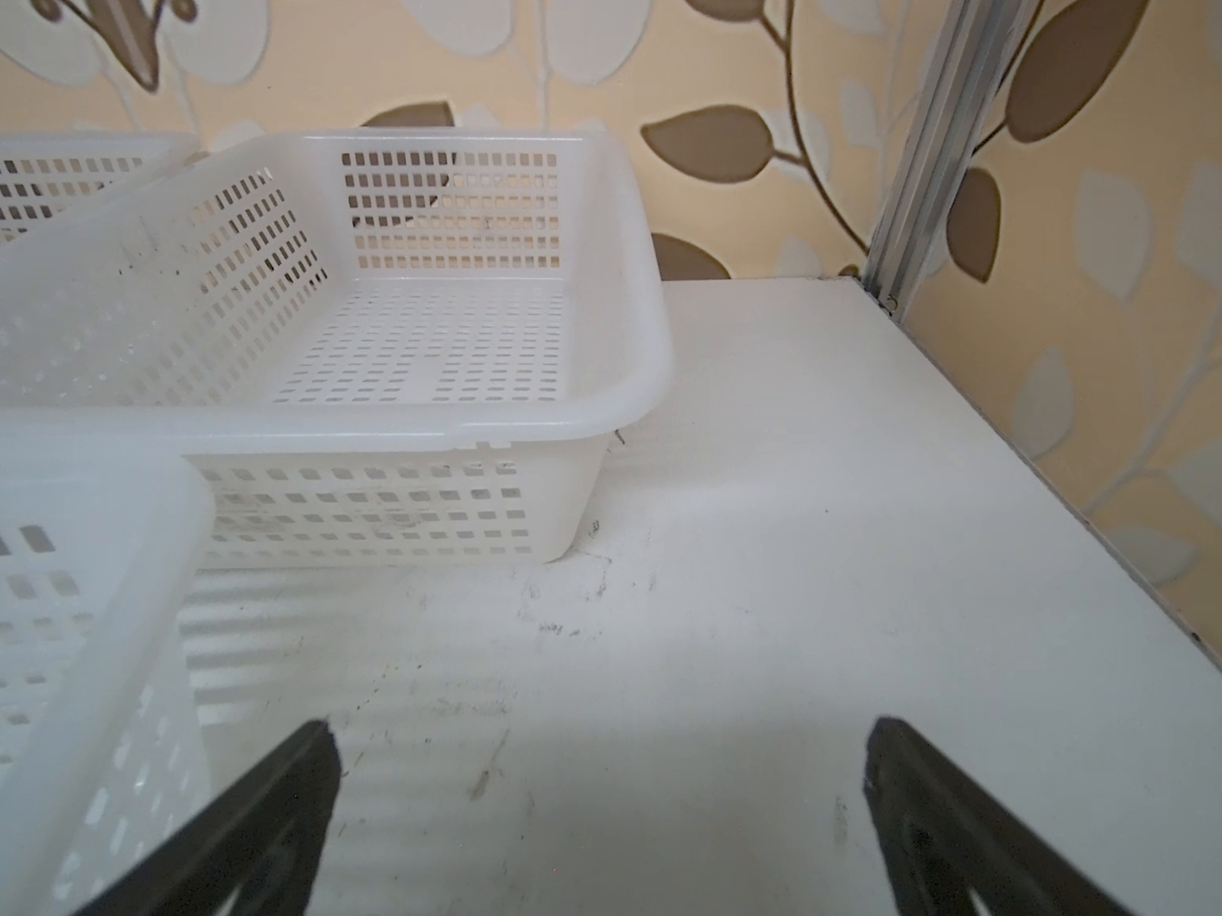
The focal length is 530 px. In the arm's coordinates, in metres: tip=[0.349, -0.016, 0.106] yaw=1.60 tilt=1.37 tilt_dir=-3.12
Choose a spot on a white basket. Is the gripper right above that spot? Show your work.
White basket: at (379, 313)
Spot straight below the gripper: (588, 910)
Gap right in the picture ~ -0.159 m
Gap up in the picture ~ 0.330 m
Picture right, in the arm's axes = (cos(yaw), sin(yaw)) = (cos(1.60), sin(1.60)) = (-0.029, 1.000)
Picture up, in the arm's axes = (-sin(yaw), cos(yaw)) = (-1.000, -0.029)
Move = gap right * picture right + gap up * picture up = -0.159 * (-0.029, 1.000) + 0.330 * (-1.000, -0.029) = (-0.325, -0.169) m
Goal = tip + move = (0.349, -0.016) + (-0.325, -0.169) = (0.024, -0.185) m
Distance to move = sqrt((-0.325)**2 + (-0.169)**2) = 0.366 m
Lined up (within 0.02 m)? 0.366 >= 0.02, so no
